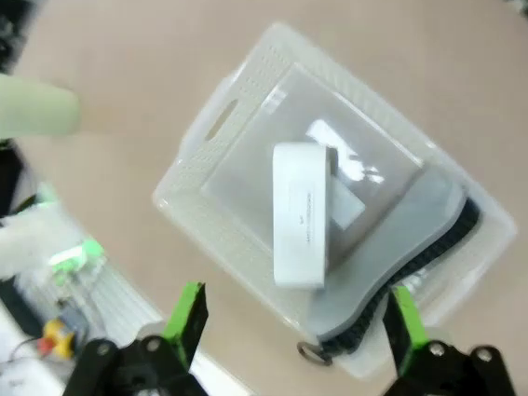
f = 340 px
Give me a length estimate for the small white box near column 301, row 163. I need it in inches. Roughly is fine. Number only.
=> 5
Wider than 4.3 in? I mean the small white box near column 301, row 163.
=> no
